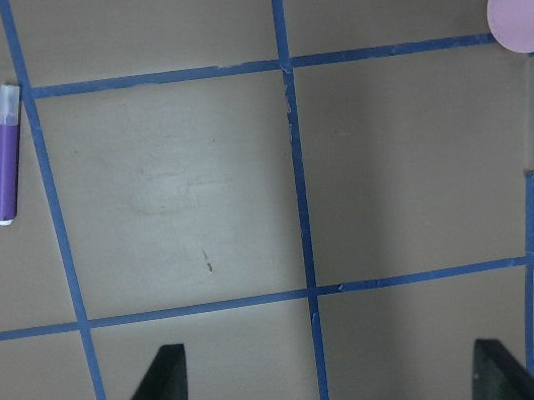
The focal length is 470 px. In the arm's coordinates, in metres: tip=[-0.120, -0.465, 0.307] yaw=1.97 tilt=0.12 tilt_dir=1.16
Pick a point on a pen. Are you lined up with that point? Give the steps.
Pen: pixel (9, 92)
Where the gripper would land: (278, 178)
Error right in the image ≈ -0.242 m
Error up in the image ≈ 0.090 m
Image right, in the arm's axes = (cos(yaw), sin(yaw)) = (cos(1.97), sin(1.97)) = (-0.389, 0.921)
Image up, in the arm's axes = (-sin(yaw), cos(yaw)) = (-0.921, -0.389)
Move = error right * image right + error up * image up = -0.242 * (-0.389, 0.921) + 0.090 * (-0.921, -0.389) = (0.011, -0.258) m
Goal = tip + move = (-0.120, -0.465) + (0.011, -0.258) = (-0.109, -0.723) m
Distance to move = sqrt(0.011^2 + (-0.258)^2) = 0.258 m
Lined up (within 0.02 m)? 0.258 >= 0.02, so no
